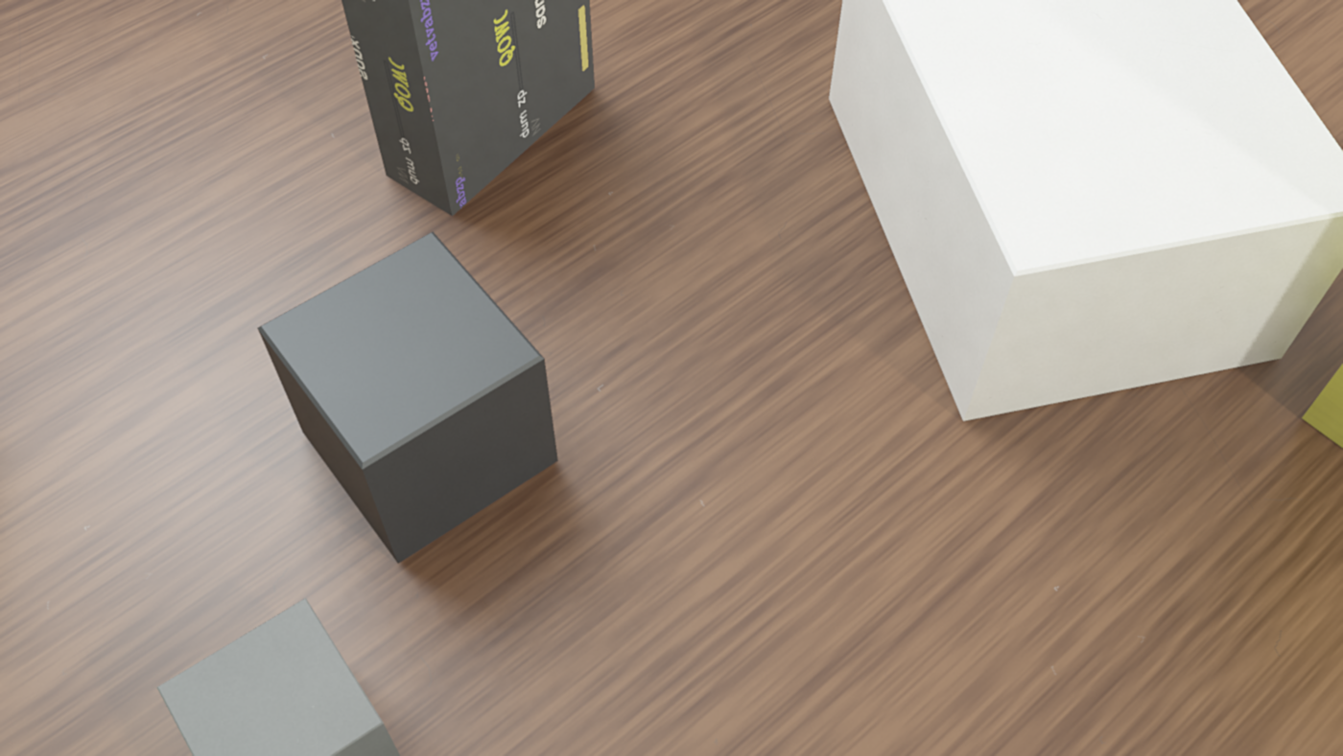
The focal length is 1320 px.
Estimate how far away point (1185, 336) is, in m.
0.333
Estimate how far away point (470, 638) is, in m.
0.309
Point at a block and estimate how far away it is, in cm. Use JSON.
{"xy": [415, 392], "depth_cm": 29.1}
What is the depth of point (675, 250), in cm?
37.6
